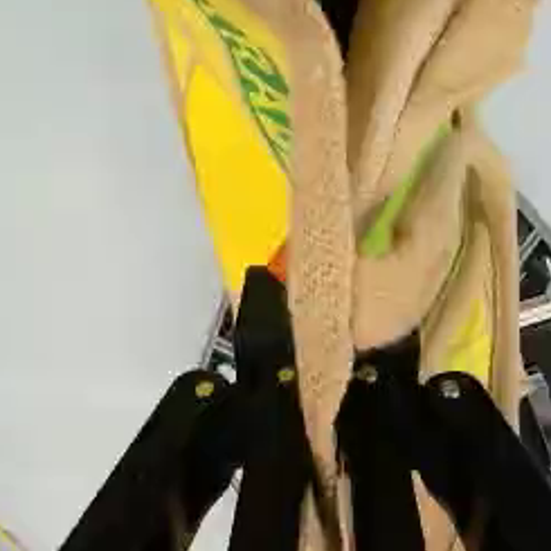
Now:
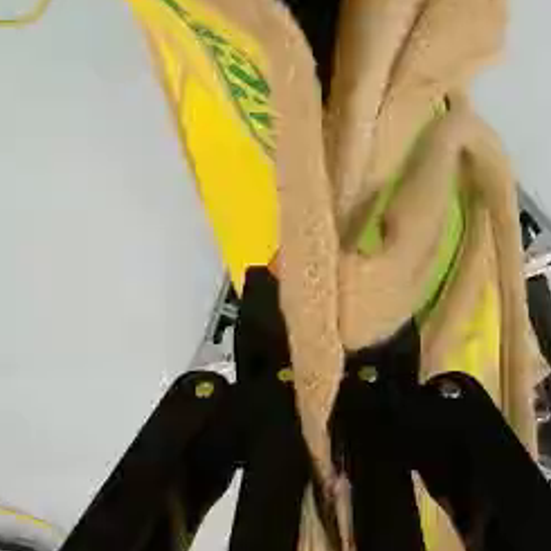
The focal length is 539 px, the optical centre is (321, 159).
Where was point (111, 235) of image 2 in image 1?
[101, 224]
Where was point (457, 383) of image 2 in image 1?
on the gripper
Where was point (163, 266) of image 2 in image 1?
[152, 264]
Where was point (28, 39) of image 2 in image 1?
[39, 5]
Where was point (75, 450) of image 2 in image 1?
[31, 449]
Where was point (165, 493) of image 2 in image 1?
on the gripper
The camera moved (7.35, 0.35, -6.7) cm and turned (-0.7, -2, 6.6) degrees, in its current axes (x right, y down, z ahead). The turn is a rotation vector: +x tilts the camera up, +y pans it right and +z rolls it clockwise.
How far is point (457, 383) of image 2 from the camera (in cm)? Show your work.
In image 1: it moves with the camera, so can't triangulate
Depth: about 12.6 cm
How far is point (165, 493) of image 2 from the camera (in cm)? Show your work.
In image 1: it moves with the camera, so can't triangulate
Depth: about 10.2 cm
